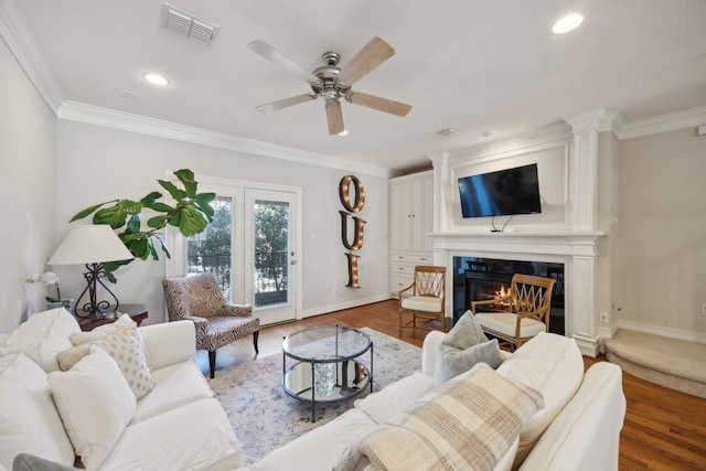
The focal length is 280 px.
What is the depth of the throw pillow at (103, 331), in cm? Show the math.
Edge pixels: (70, 340), (133, 320)
Actual size ~ 38.1 cm
Apparent size = sqrt((133 - 70)**2 + (340 - 320)**2) = 66 px
Distance = focal length * actual size / apparent size = 280 * 38.1 / 66 = 161.6 cm
